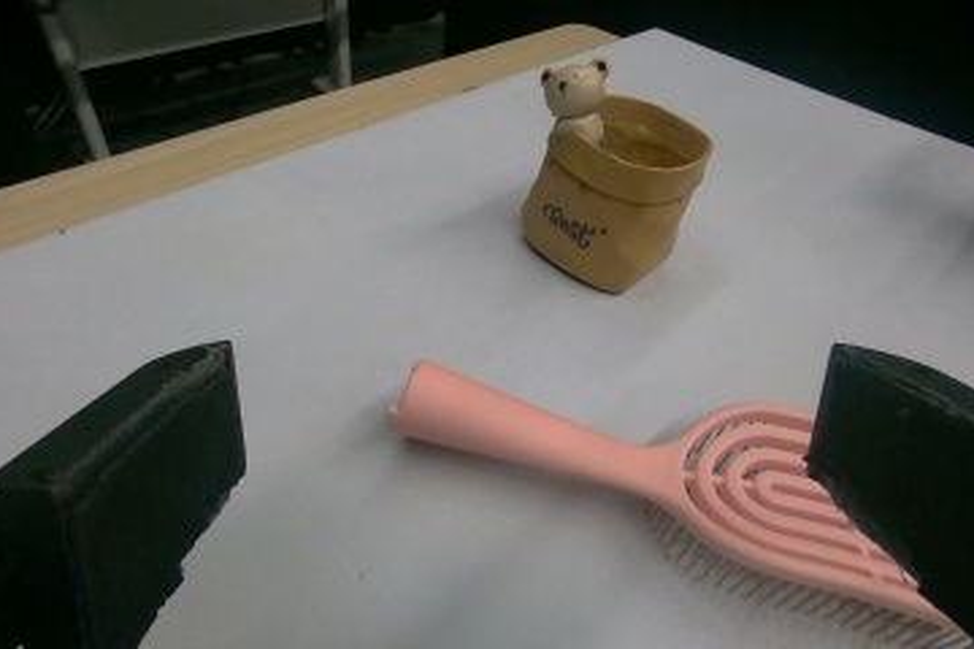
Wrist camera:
To centre the pink hairbrush in the shot, which way should the camera pan, right or left?
1. left
2. right
=> 2. right
Looking at a transparency of this image from its reverse side, is the pink hairbrush to the left or right?
1. right
2. left
=> 2. left
